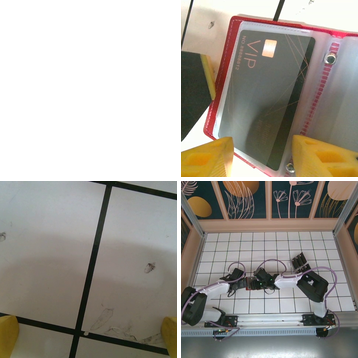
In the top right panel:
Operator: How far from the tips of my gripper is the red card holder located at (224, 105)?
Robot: The red card holder located at (224, 105) is 46mm away.
